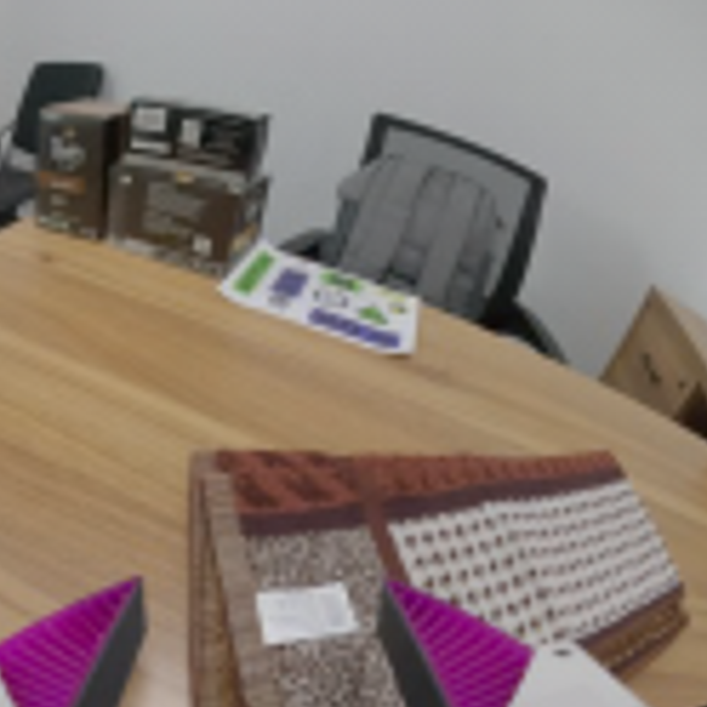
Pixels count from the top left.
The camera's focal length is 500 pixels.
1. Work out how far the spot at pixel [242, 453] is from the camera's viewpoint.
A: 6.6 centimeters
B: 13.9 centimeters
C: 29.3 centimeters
C
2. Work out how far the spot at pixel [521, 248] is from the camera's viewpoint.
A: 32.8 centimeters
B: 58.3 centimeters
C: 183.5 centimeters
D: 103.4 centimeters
D
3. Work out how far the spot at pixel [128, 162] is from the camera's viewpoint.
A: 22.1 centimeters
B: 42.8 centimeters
B
